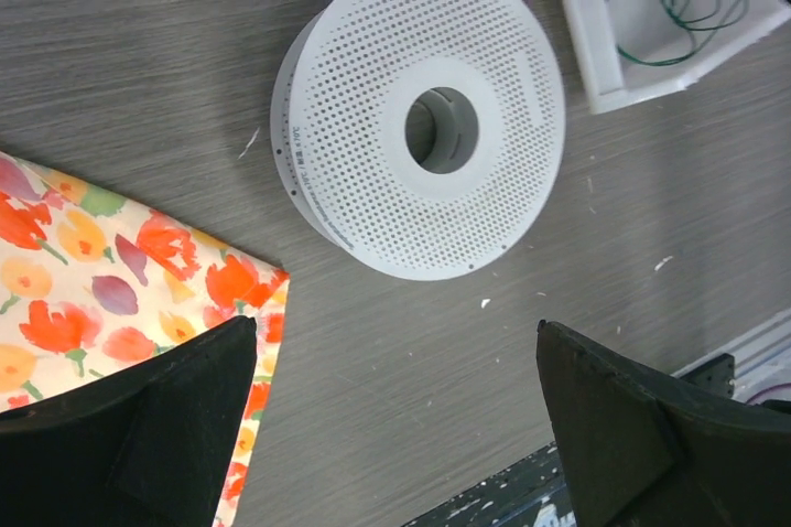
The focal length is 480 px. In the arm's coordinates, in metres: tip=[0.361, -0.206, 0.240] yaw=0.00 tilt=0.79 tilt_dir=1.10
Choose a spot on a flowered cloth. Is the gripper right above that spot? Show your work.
Flowered cloth: at (83, 283)
Going straight down, the gripper lands at: (272, 239)
Offset right in the image ≈ -0.118 m
Offset up in the image ≈ -0.020 m
Image right, in the arm's axes = (cos(yaw), sin(yaw)) = (cos(0.00), sin(0.00)) = (1.000, 0.000)
Image up, in the arm's axes = (-sin(yaw), cos(yaw)) = (0.000, 1.000)
Move = offset right · image right + offset up · image up = -0.118 · (1.000, 0.000) + (-0.020) · (0.000, 1.000) = (-0.118, -0.020) m
Goal = tip + move = (0.361, -0.206) + (-0.118, -0.020) = (0.243, -0.226) m
Length of the move = √((-0.118)² + (-0.020)²) = 0.120 m
Lined up (within 0.02 m)? 0.120 ≥ 0.02, so no
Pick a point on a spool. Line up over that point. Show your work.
Spool: at (427, 215)
Going straight down, the gripper lands at: (272, 239)
Offset right in the image ≈ 0.090 m
Offset up in the image ≈ 0.019 m
Image right, in the arm's axes = (cos(yaw), sin(yaw)) = (cos(0.00), sin(0.00)) = (1.000, 0.000)
Image up, in the arm's axes = (-sin(yaw), cos(yaw)) = (0.000, 1.000)
Move = offset right · image right + offset up · image up = 0.090 · (1.000, 0.000) + 0.019 · (0.000, 1.000) = (0.090, 0.019) m
Goal = tip + move = (0.361, -0.206) + (0.090, 0.019) = (0.451, -0.187) m
Length of the move = √(0.090² + 0.019²) = 0.092 m
Lined up before the move (within 0.02 m)? 0.092 ≥ 0.02, so no
